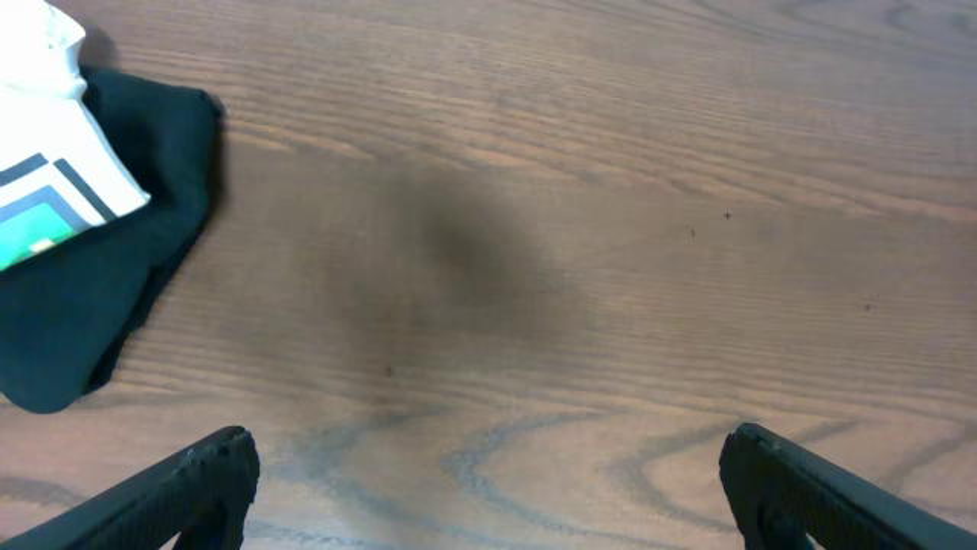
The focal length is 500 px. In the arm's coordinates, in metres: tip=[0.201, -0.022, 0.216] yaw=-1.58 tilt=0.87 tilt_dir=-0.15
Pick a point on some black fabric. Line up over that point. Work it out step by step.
Black fabric: at (80, 292)
Going straight down, the gripper lands at: (426, 472)
Offset right in the image ≈ -0.198 m
Offset up in the image ≈ 0.087 m
Image right, in the arm's axes = (cos(yaw), sin(yaw)) = (cos(-1.58), sin(-1.58)) = (-0.009, -1.000)
Image up, in the arm's axes = (-sin(yaw), cos(yaw)) = (1.000, -0.009)
Move = offset right * image right + offset up * image up = -0.198 * (-0.009, -1.000) + 0.087 * (1.000, -0.009) = (0.089, 0.197) m
New position = tip + move = (0.201, -0.022) + (0.089, 0.197) = (0.290, 0.175) m
Distance to move = sqrt(0.089^2 + 0.197^2) = 0.216 m
Lined up already (within 0.02 m)? 0.216 >= 0.02, so no
